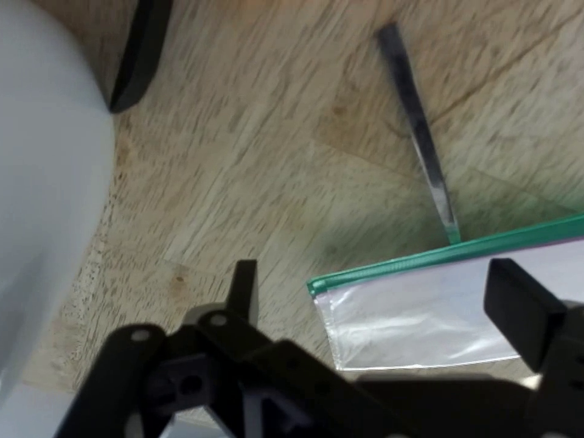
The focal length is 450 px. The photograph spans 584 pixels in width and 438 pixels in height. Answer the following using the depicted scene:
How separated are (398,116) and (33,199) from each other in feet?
0.40

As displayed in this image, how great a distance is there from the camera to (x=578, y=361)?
0.299 ft

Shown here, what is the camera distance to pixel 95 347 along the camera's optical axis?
0.25 meters

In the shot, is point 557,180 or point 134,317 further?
point 134,317

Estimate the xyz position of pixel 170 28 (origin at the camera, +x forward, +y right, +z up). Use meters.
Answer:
(0.148, -0.040, 0.063)

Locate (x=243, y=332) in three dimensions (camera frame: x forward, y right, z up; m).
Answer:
(0.111, -0.012, -0.028)

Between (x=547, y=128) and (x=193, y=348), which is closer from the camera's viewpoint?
(x=193, y=348)

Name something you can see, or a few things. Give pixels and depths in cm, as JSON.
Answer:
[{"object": "spoon", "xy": [421, 130], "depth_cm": 16.4}, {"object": "white cup", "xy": [12, 122], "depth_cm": 9.5}, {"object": "zip bag", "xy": [419, 310], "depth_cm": 21.7}, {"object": "black handle", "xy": [142, 58], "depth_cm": 14.3}]

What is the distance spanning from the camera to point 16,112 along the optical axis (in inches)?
3.85

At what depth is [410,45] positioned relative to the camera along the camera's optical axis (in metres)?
0.15

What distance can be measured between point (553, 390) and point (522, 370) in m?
0.21

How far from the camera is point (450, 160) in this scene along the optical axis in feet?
0.57

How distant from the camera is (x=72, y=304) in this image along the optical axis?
229 mm

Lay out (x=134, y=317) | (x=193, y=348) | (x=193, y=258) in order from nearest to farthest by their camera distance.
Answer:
(x=193, y=348), (x=193, y=258), (x=134, y=317)

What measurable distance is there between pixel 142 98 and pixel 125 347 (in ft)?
0.31

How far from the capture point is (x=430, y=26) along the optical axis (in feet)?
0.48

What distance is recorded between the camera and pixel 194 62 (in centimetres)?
15.4

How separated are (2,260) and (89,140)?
49 mm
